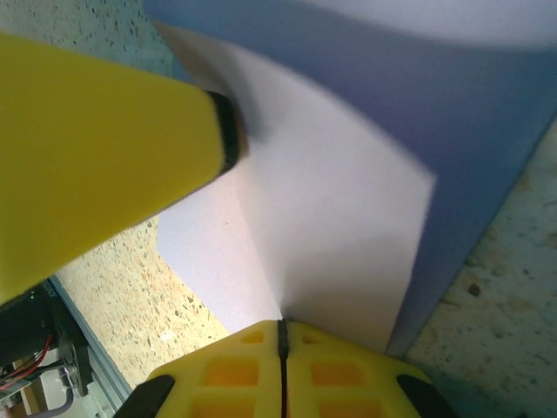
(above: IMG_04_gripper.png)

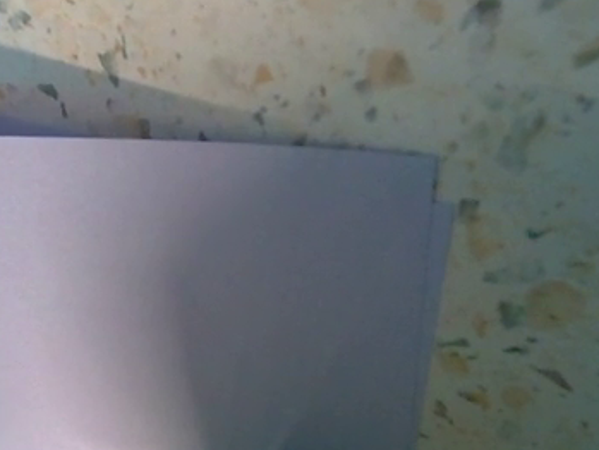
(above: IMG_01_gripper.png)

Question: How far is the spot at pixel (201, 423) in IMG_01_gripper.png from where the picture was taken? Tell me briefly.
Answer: About 3.3 inches.

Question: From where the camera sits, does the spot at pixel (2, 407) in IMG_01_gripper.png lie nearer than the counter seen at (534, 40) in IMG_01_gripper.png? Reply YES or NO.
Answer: NO

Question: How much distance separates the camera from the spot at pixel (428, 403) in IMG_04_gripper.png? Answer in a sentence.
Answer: It's roughly 2.1 inches from the lens.

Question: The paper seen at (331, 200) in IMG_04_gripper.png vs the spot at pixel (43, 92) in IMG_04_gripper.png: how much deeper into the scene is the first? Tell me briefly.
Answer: 1.3 inches.

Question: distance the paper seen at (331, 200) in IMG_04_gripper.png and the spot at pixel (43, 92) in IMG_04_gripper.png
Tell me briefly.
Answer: Roughly 2.0 inches in a straight line.

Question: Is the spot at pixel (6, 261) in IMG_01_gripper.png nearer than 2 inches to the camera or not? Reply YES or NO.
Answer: NO

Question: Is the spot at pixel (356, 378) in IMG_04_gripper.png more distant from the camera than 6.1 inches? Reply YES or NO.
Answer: NO

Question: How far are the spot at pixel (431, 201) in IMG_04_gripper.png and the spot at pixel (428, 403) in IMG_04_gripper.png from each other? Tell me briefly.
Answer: Straight line: 1.3 inches.

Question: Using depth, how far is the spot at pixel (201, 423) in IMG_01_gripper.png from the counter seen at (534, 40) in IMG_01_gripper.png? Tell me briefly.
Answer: roughly 2.3 inches

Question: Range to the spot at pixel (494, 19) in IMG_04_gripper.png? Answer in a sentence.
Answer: Its depth is about 1.8 inches.

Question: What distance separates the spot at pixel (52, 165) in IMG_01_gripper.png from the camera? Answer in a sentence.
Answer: It's about 3.1 inches away.

